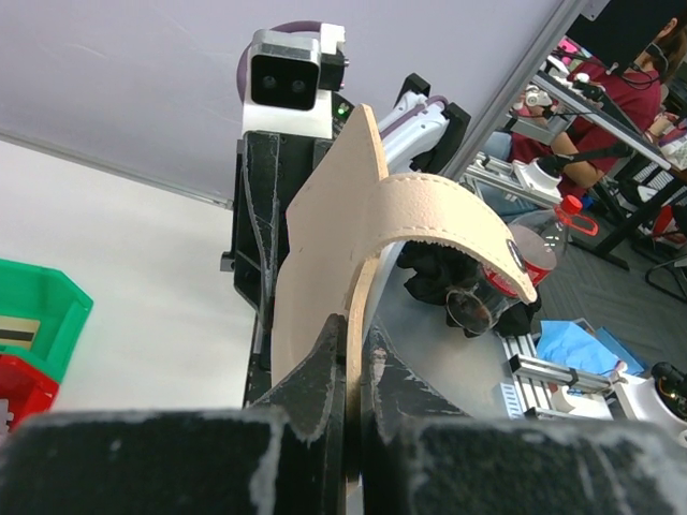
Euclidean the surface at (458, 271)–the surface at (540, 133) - 37cm
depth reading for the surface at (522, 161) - 156cm
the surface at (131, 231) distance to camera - 75cm
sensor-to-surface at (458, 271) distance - 93cm
